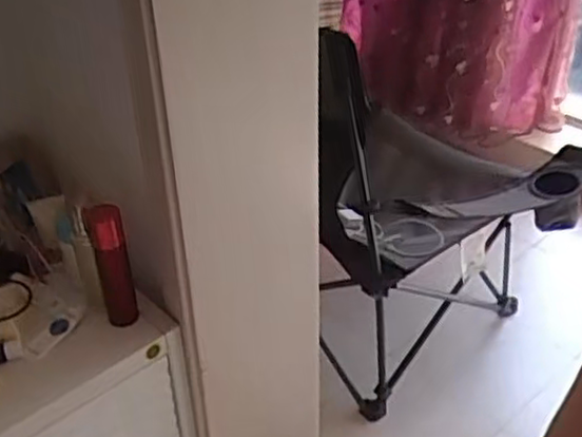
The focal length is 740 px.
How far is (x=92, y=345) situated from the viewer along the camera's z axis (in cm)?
102.1

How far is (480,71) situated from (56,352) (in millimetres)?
1624

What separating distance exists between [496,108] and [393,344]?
93.9cm

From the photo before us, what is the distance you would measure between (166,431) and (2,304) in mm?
311

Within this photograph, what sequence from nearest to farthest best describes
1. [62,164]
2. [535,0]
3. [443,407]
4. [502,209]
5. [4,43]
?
[4,43] → [62,164] → [502,209] → [443,407] → [535,0]

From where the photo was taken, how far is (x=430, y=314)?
5.476ft

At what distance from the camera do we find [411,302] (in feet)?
5.327

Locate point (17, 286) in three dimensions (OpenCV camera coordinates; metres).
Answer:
(-0.401, 0.100, 1.063)

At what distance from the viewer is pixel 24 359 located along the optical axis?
3.270 ft

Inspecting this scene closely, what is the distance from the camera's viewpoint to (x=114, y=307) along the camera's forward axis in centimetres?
103.3

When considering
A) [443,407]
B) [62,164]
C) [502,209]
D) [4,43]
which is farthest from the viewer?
[443,407]

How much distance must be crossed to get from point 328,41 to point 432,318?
771 millimetres

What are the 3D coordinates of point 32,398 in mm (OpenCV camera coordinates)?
(-343, 238, 961)

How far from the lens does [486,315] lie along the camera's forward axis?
1723 millimetres

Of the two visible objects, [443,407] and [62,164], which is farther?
[443,407]

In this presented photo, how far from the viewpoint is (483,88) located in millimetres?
2247

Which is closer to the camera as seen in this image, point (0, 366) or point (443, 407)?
point (0, 366)

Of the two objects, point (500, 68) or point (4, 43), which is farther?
point (500, 68)

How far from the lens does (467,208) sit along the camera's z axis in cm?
139.8

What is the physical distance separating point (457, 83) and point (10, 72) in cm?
150.2

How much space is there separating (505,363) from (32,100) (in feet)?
4.037

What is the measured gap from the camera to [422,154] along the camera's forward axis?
176.7 cm

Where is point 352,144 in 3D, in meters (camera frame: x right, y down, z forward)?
(0.101, -0.122, 1.211)
